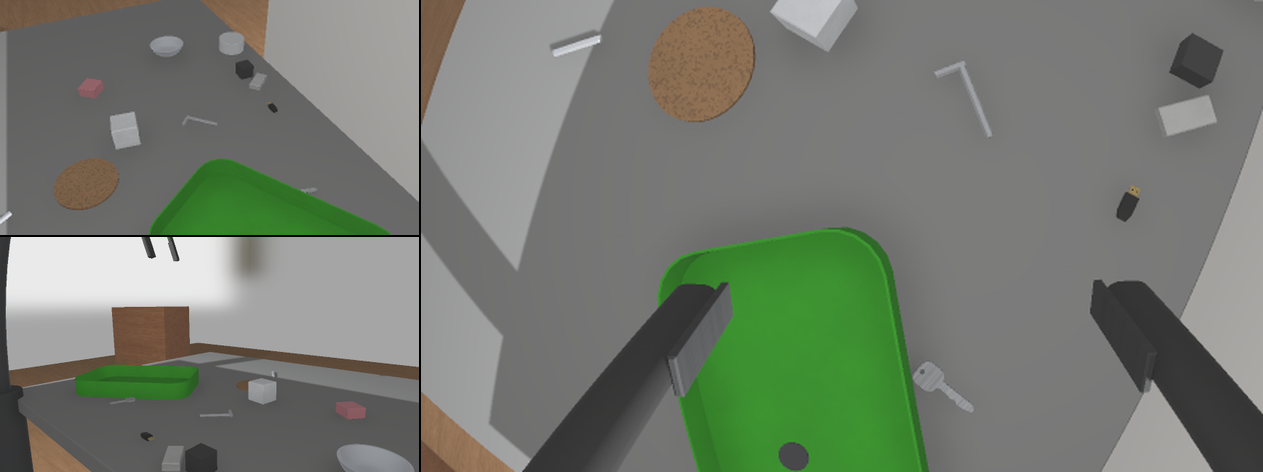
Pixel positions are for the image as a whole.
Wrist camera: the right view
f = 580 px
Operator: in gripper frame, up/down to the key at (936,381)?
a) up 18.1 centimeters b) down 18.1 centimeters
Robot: b
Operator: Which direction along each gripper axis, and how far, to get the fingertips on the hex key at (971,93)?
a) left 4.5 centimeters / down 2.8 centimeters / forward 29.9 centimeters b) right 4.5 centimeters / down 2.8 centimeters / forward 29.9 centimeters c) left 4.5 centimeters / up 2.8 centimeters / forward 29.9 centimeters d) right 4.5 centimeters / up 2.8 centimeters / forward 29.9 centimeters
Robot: d
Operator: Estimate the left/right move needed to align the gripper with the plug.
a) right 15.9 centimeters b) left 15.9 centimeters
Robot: a
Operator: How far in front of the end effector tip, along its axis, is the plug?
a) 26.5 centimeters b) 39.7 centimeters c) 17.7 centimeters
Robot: a
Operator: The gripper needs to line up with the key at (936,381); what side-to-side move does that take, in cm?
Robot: Right 1.7 centimeters.
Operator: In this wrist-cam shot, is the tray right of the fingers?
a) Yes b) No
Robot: b
